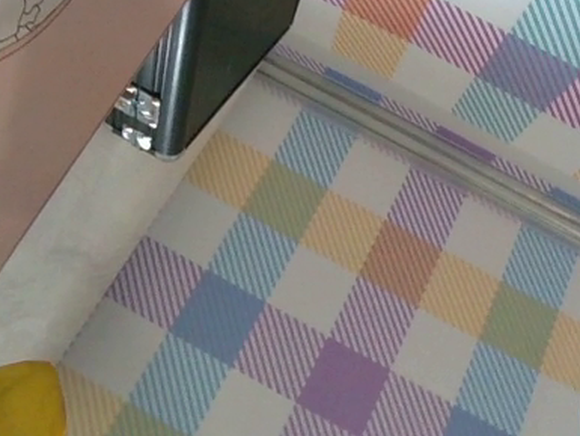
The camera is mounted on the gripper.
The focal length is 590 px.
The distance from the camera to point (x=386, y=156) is 0.836 metres.
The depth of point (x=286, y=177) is 0.812 metres.
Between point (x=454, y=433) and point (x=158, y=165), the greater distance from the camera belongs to point (x=454, y=433).
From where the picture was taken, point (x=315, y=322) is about 0.759 metres away.
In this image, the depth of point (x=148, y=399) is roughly 0.711 metres.
